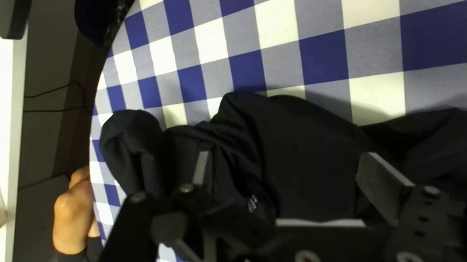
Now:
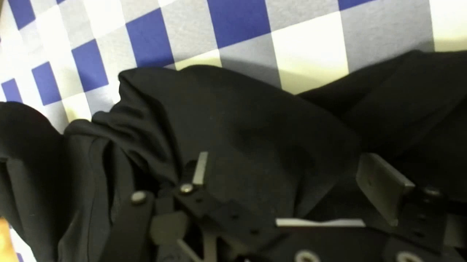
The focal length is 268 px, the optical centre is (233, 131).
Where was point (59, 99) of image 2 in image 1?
[160, 105]
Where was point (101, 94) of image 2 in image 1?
[198, 106]
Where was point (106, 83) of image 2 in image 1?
[205, 98]
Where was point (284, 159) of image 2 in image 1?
[352, 169]
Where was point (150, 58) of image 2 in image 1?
[246, 84]
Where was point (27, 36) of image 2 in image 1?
[138, 55]
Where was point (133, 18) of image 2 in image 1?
[236, 54]
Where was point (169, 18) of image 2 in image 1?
[267, 58]
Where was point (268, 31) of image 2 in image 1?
[346, 78]
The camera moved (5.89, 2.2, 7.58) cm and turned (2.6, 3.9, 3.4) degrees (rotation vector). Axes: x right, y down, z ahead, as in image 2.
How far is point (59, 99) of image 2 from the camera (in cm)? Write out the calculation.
In image 1: (160, 105)
Lens distortion: small
Without the rotation = (160, 105) rotated by (-2.6, -3.9, -3.4) degrees = (139, 122)
Parallax in x = 139 - 59 = 80 px
Pixels from centre = 139 - 233 = -94 px
Depth = (focal length * move right - pixels from centre * move ahead) / parallax = (268 * 5.89 - (-94) * 7.58) / 80 = (1578.52 - (-712.52)) / 80 = 2291.04 / 80 = 28.6 cm
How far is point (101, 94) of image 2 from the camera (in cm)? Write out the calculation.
In image 1: (198, 106)
Lens distortion: small
Without the rotation = (198, 106) rotated by (-2.6, -3.9, -3.4) degrees = (178, 121)
Parallax in x = 178 - 101 = 77 px
Pixels from centre = 178 - 233 = -55 px
Depth = (focal length * move right - pixels from centre * move ahead) / parallax = (268 * 5.89 - (-55) * 7.58) / 77 = (1578.52 - (-416.9)) / 77 = 1995.42 / 77 = 25.9 cm
